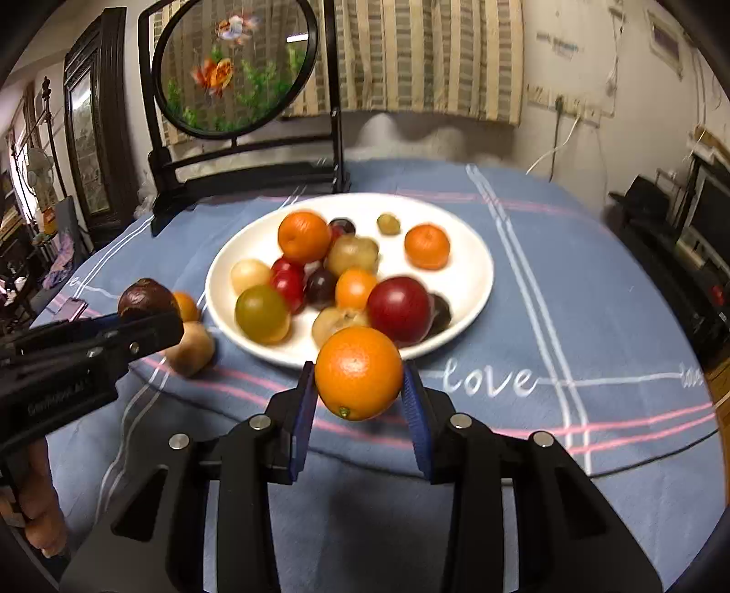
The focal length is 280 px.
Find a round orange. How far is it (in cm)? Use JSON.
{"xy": [359, 372], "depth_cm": 9.9}
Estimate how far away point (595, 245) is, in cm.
27.3
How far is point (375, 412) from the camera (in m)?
0.10
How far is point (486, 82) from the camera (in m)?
0.62
